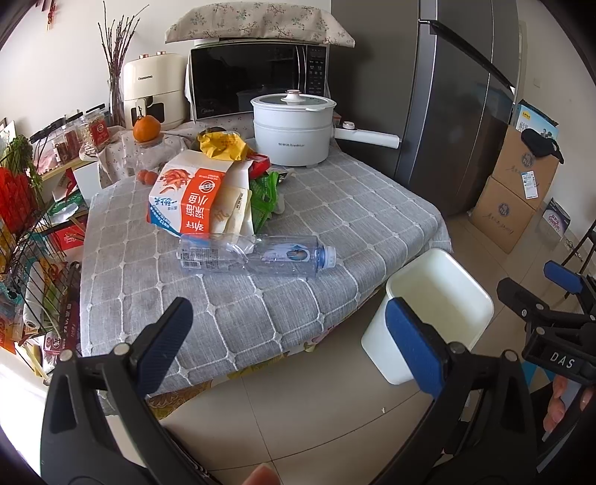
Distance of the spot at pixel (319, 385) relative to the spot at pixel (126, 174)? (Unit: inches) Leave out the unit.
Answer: 34.4
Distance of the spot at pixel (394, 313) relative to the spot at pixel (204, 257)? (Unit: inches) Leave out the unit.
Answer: 10.3
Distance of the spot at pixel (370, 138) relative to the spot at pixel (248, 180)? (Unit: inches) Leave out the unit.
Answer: 16.1
